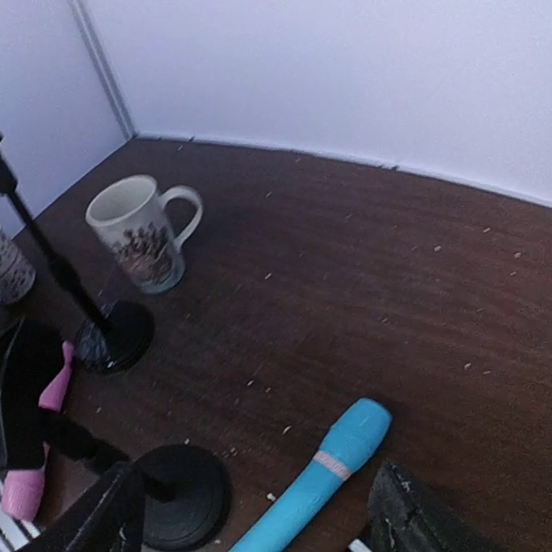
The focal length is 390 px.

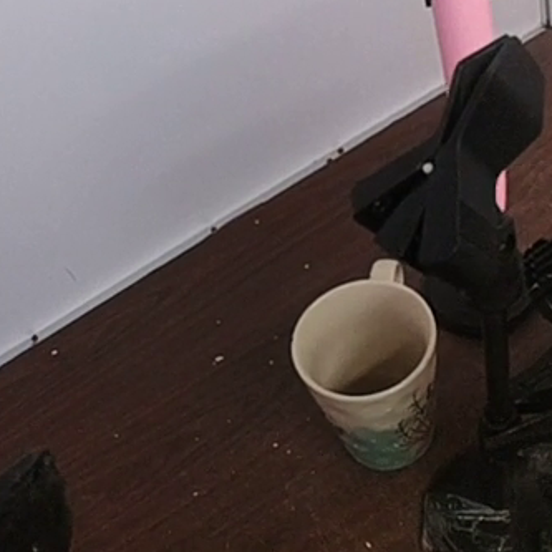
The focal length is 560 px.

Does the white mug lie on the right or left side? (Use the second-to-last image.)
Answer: left
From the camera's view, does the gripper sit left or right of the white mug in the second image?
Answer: left
